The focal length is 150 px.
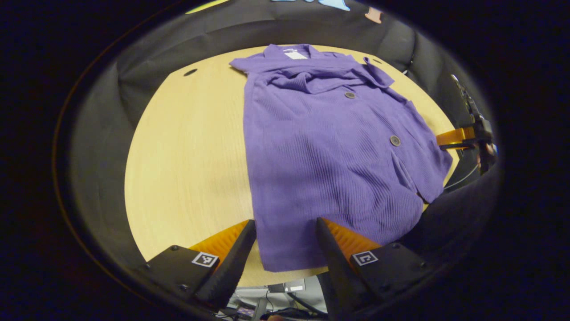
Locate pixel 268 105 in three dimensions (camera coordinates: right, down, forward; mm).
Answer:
(-26, -103, 210)

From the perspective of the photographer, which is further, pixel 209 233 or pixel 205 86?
pixel 205 86

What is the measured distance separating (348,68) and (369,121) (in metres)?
0.180

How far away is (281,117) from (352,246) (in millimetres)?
198

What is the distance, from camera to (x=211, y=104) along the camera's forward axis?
9.10 inches

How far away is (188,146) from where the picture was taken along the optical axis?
0.188 meters

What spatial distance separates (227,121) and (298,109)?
0.114 meters

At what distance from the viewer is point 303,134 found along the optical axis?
184mm

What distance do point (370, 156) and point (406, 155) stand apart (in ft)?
0.266

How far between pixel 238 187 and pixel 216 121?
0.442ft

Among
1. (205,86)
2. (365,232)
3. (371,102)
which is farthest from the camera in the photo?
(205,86)

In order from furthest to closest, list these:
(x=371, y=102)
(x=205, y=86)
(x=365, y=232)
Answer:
(x=205, y=86), (x=371, y=102), (x=365, y=232)

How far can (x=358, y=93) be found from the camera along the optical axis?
229 mm

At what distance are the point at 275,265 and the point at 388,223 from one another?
14.7 cm

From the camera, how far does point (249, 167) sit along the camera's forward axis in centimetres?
16.9

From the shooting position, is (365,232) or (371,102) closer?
(365,232)

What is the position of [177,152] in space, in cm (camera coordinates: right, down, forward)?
(-17.9, -1.8, 18.4)

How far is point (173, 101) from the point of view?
258mm

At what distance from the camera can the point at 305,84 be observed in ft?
0.722

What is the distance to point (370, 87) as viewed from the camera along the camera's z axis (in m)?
0.244

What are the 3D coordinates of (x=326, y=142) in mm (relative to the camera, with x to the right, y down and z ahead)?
(54, -29, 177)

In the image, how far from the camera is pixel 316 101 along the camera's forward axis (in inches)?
8.53

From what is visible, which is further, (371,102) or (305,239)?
(371,102)
